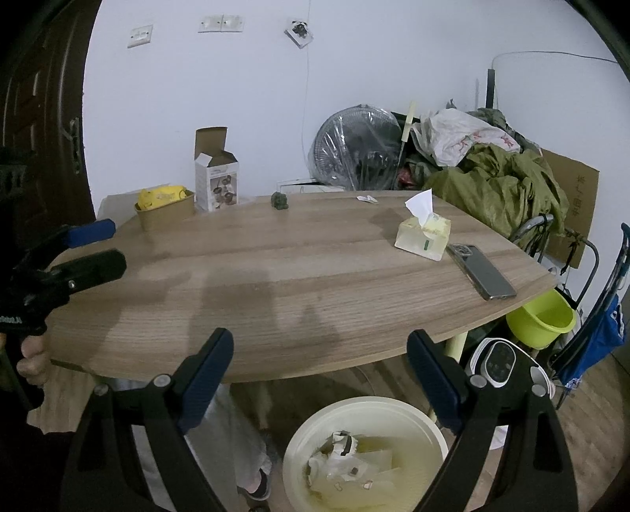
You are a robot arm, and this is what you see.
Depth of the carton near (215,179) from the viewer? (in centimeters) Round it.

54 centimeters

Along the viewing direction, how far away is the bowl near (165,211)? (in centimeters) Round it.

49 centimeters

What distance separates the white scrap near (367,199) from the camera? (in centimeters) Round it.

69 centimeters

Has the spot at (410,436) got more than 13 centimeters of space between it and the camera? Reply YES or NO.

YES

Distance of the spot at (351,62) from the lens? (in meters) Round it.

0.78 meters

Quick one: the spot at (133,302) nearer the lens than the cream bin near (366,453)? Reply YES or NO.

YES

